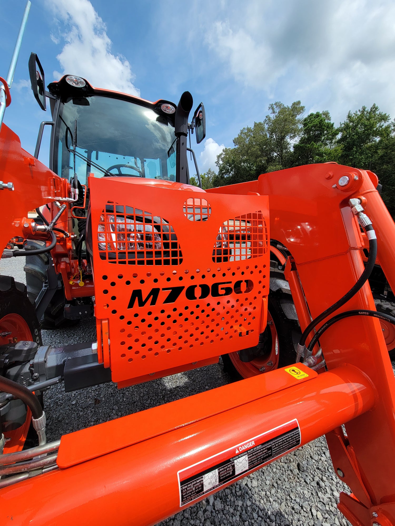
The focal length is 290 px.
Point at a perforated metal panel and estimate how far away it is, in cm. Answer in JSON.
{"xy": [178, 283], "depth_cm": 119.1}
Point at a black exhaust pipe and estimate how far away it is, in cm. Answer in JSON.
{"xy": [181, 135], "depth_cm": 277.8}
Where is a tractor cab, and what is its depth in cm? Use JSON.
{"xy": [114, 130], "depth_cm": 261.5}
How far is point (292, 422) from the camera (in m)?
0.997
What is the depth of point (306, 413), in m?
1.025
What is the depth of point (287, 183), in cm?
152.3
